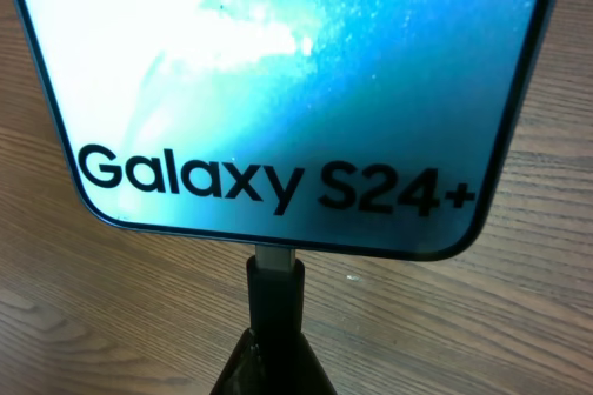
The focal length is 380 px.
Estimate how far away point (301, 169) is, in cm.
6.2
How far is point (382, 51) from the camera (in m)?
0.05
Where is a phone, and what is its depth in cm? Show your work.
Location: (293, 124)
Endpoints: (58, 129), (512, 129)
Apparent span = 512 - 58 = 454 px
Actual span ≈ 7.3 cm
Distance from the camera = focal length · actual span / apparent span = 380 · 7.3 / 454 = 6.1 cm
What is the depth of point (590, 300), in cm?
25.6
